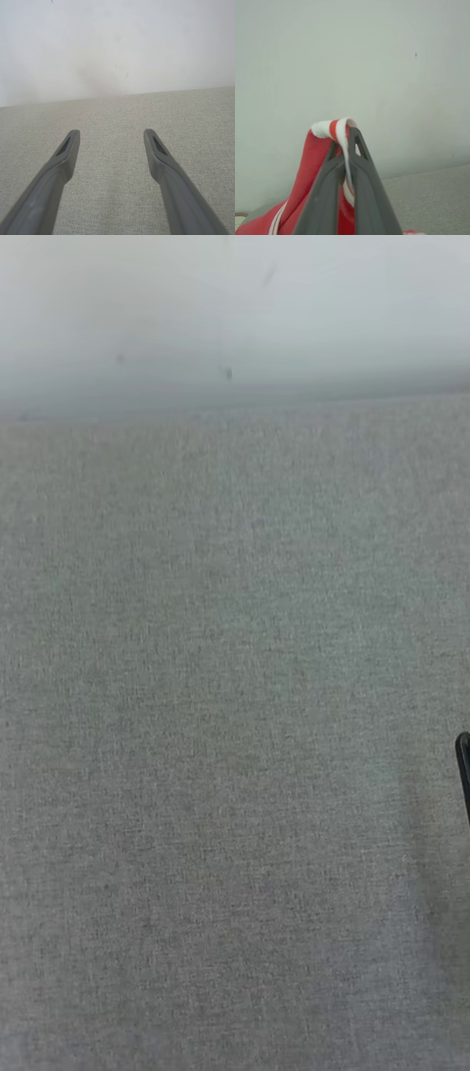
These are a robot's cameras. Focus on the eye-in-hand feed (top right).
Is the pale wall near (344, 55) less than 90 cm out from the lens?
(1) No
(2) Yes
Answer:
2
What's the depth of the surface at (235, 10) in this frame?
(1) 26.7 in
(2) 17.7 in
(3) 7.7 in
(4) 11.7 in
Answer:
4
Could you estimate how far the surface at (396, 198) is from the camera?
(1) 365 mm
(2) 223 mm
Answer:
1
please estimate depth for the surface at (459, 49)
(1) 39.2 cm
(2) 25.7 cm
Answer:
1
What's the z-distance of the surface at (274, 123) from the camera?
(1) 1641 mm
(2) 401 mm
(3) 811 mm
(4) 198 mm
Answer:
2
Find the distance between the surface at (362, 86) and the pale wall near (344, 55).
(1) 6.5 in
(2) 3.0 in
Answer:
2
